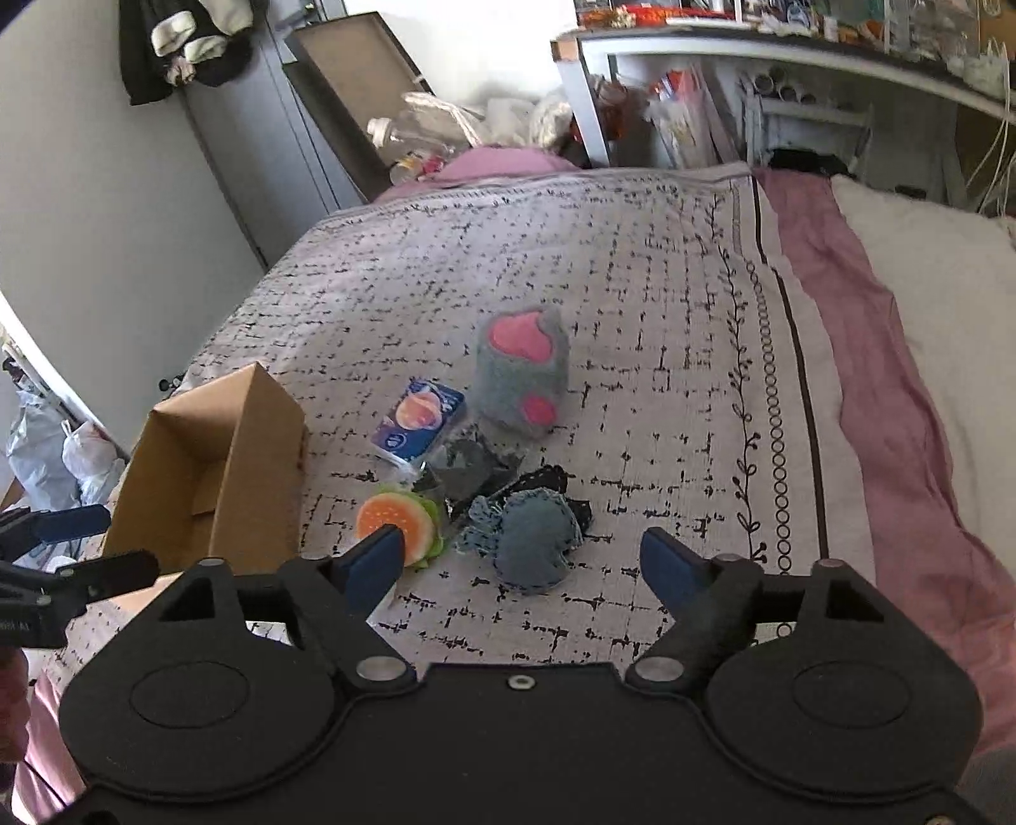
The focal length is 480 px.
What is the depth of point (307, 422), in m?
0.44
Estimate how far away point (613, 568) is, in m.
0.28
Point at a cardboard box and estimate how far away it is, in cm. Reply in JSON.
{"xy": [202, 436], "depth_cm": 40.1}
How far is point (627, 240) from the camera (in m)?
0.50
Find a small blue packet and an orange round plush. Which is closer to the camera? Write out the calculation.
Small blue packet: pixel (411, 428), depth ≈ 35.9 cm
Orange round plush: pixel (386, 508), depth ≈ 29.2 cm
Comparison: 29.2 < 35.9
Answer: orange round plush
